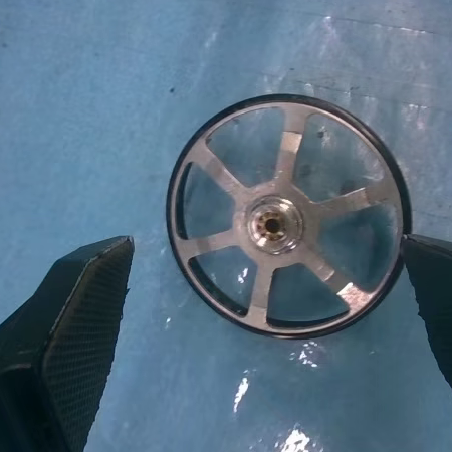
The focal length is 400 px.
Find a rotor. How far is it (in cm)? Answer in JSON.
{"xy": [290, 216], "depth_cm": 12.9}
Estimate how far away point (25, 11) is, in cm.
19.9
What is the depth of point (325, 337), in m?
0.15
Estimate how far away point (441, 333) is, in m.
0.08
